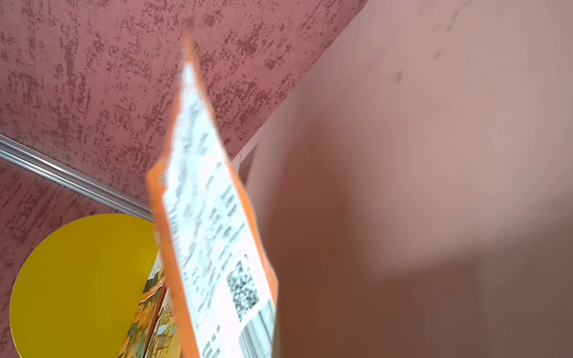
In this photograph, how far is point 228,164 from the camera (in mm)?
122

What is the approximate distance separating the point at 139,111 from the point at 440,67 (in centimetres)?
53.3

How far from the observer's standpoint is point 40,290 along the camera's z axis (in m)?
0.340

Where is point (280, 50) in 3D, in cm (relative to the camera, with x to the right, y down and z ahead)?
(-0.8, -14.6, 42.6)

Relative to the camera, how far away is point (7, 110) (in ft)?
2.076

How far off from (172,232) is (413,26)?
13.7cm

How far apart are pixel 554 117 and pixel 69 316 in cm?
42.5

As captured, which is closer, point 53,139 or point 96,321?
point 96,321

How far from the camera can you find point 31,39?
1.581 feet

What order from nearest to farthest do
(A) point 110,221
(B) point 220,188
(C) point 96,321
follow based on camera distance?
(B) point 220,188, (C) point 96,321, (A) point 110,221

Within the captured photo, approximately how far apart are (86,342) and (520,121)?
0.414 meters

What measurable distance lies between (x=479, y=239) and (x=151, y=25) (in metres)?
0.450

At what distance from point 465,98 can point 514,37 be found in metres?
0.019

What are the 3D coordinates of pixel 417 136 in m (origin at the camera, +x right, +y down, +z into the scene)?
(0.044, -0.013, 0.116)

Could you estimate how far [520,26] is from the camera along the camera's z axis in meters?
0.101

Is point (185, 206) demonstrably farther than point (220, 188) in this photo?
Yes

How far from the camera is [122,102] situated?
1.800ft

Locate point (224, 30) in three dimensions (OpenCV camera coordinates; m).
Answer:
(-0.075, -0.166, 0.417)

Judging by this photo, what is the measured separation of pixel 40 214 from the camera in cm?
71.4

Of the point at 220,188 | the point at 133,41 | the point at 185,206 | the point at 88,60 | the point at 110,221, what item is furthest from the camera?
the point at 88,60

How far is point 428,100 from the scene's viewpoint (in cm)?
11.9

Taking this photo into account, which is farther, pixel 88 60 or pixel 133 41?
pixel 88 60

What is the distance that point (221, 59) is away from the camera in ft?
1.477
